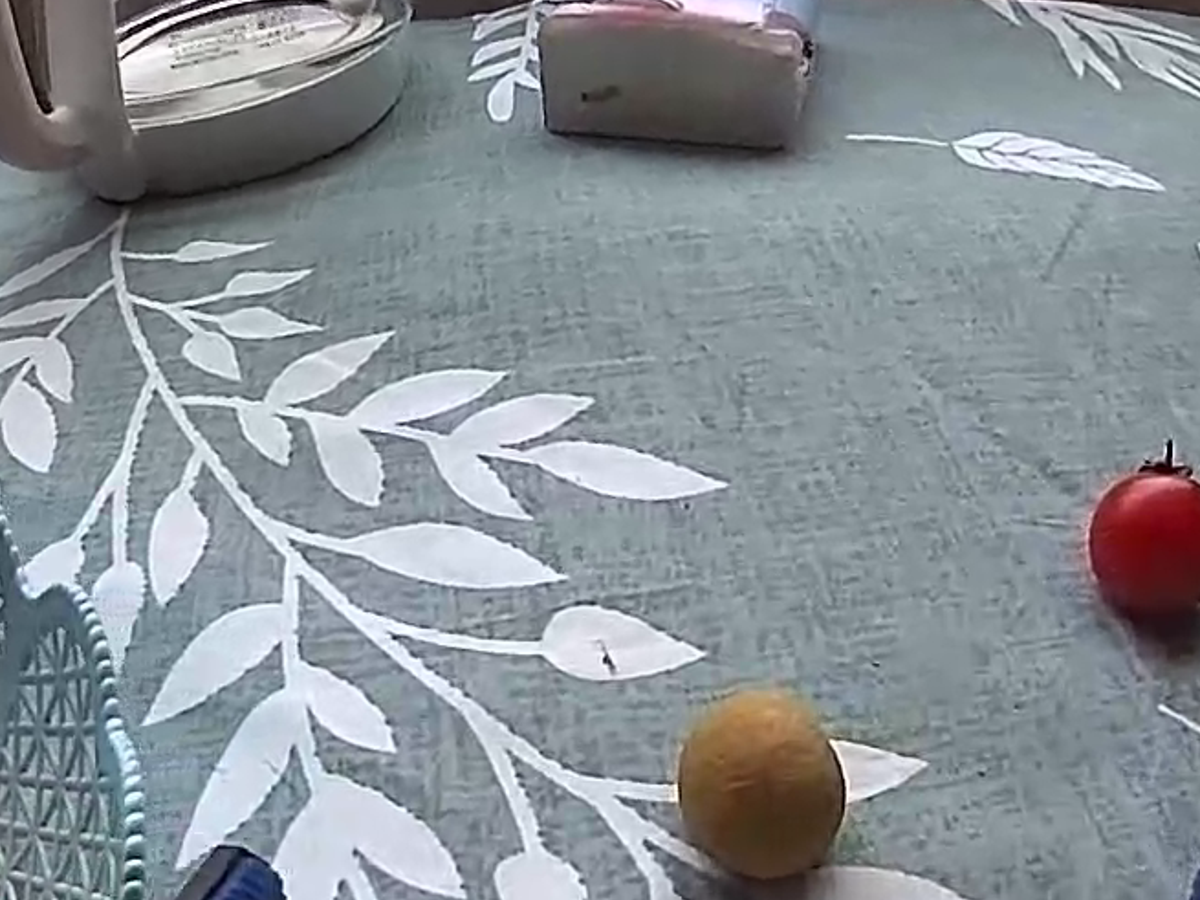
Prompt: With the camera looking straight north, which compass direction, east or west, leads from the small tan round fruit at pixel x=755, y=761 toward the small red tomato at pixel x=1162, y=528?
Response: east

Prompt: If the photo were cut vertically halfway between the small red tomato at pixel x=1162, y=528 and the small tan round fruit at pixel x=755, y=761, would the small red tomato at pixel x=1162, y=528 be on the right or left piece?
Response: right

